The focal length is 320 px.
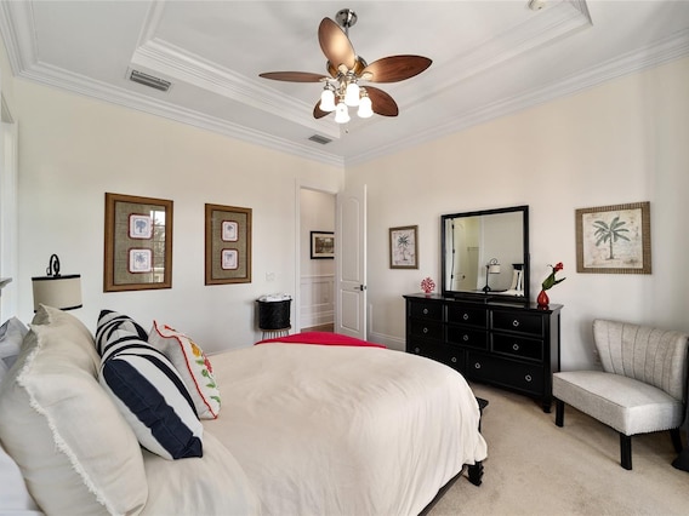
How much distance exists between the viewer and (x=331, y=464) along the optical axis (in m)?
1.12

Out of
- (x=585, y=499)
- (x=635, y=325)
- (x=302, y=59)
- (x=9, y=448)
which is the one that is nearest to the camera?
(x=9, y=448)

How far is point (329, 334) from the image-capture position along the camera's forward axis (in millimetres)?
2584

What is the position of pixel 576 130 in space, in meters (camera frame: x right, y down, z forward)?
(2.11, -1.16, 2.84)

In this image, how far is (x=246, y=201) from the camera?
4.09 m

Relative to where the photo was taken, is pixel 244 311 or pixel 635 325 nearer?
pixel 635 325

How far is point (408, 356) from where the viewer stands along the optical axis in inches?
79.3

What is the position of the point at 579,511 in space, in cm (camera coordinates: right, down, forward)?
(120, 130, 160)

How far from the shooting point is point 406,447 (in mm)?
1352

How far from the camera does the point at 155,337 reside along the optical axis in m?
1.44

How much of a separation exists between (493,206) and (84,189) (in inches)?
156

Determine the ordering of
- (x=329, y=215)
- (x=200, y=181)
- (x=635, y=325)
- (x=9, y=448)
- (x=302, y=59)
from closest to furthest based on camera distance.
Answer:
(x=9, y=448), (x=635, y=325), (x=302, y=59), (x=200, y=181), (x=329, y=215)

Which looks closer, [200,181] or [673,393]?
[673,393]

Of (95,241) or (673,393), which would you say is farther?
(95,241)

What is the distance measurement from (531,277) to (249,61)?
3.30 metres

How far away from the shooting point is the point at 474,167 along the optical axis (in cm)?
357

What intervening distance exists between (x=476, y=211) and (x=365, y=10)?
2.19m

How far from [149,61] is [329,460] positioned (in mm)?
3252

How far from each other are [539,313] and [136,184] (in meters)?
3.94

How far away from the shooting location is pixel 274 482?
102 cm

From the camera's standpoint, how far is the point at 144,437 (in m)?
0.96

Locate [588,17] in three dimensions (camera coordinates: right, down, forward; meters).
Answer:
(1.70, -1.67, 2.17)

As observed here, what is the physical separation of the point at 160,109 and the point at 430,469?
3.90m
